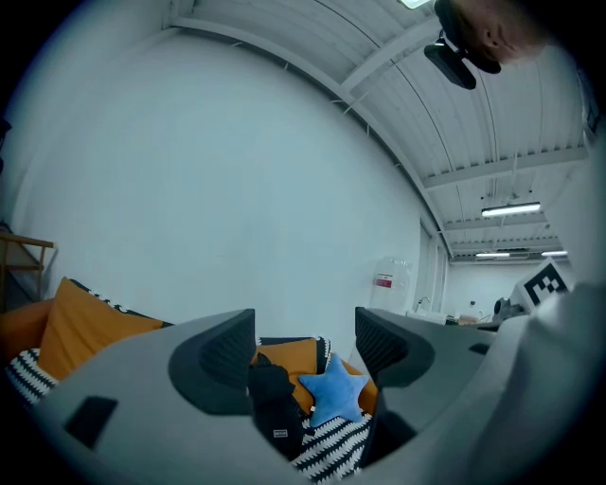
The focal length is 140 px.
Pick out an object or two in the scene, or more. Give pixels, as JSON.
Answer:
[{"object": "backpack", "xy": [276, 402]}]

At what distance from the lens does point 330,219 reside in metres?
0.954

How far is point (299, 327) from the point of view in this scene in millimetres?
765

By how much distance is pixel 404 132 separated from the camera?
51.49 inches

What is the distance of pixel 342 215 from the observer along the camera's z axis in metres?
1.015

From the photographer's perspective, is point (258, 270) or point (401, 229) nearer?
point (258, 270)

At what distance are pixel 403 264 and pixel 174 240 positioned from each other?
148.3 cm

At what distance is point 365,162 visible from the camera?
1263mm

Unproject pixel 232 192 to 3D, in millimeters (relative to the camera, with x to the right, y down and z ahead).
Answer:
(-364, -234, 631)

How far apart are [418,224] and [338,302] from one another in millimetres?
2051

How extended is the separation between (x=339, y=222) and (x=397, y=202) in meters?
1.126

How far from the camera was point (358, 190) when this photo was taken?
115.1 centimetres

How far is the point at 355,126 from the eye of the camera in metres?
1.272

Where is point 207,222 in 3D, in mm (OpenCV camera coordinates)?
(-447, -83, 566)

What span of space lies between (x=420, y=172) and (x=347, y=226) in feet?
6.491

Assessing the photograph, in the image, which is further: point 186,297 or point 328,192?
point 328,192

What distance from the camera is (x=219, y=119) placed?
583 mm

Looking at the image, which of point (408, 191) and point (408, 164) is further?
point (408, 191)
